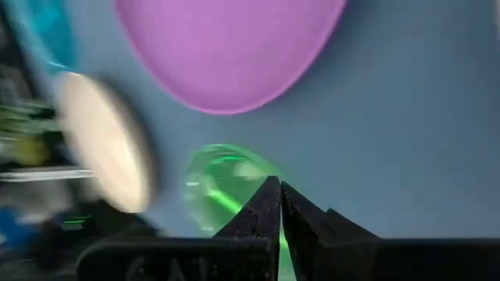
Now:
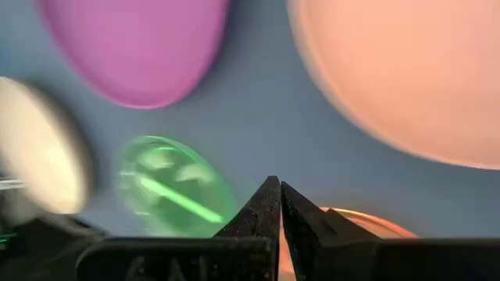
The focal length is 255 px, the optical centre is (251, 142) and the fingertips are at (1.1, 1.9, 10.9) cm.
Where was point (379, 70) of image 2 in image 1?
out of view
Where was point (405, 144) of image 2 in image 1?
out of view
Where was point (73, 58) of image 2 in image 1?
[145, 56]
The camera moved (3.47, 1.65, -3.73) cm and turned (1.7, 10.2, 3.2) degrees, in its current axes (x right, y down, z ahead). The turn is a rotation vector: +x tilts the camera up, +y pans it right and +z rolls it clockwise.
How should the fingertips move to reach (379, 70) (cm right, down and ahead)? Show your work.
In image 1: out of view, so can't triangulate
Depth by eye ≈ 14.4 cm
Right of the camera = (x − centre x) × depth / focal length = (379 − 251) × 14.4 / 255 = 7.2 cm
Down from the camera = (y − centre y) × depth / focal length = (70 − 142) × 14.4 / 255 = -4.1 cm
From the fingertips = (right, down, depth) − fingertips = (7.2, -4.1, 14.4) − (1.1, 1.9, 10.9) = (6.1, -6.0, 3.5) cm
Is that point where the fingertips would close? no
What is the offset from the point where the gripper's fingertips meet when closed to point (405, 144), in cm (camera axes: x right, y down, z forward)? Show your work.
In image 1: out of view, so can't triangulate
Depth by eye ≈ 15.2 cm
Right of the camera = (x − centre x) × depth / focal length = (405 − 251) × 15.2 / 255 = 9.2 cm
Down from the camera = (y − centre y) × depth / focal length = (144 − 142) × 15.2 / 255 = 0.1 cm
From the fingertips = (right, down, depth) − fingertips = (9.2, 0.1, 15.2) − (1.1, 1.9, 10.9) = (8.1, -1.8, 4.3) cm
Is that point where the fingertips would close? no
